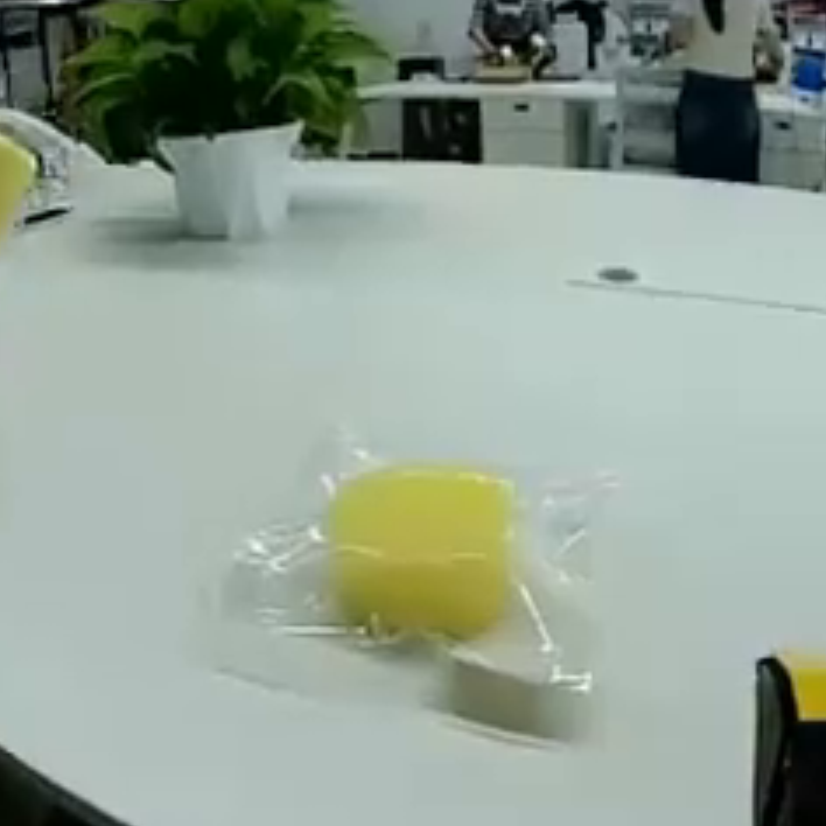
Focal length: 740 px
Operator: If a cloth were dragged sideways across the view toward the left, which would be the final one it met, the potted plant or the rectangular yellow silicone block located at (x=414, y=533)?
Robot: the potted plant
Operator: If the rectangular yellow silicone block located at (x=414, y=533) slid steadily rightward across the picture while the potted plant stayed put, would their side-to-side gap shrink at first?
Robot: no
Operator: Would the potted plant need a longer hook than the rectangular yellow silicone block located at (x=414, y=533) to pull it in to the camera?
Robot: yes
Operator: If y grows downward from the top of the photo, does the rectangular yellow silicone block located at (x=414, y=533) have a smaller y than the potted plant?
Robot: no
Operator: Suppose the lens is sharp at the distance of the rectangular yellow silicone block located at (x=414, y=533). Is the potted plant blurry from being in front of the focus or behind the focus?
Robot: behind the focus
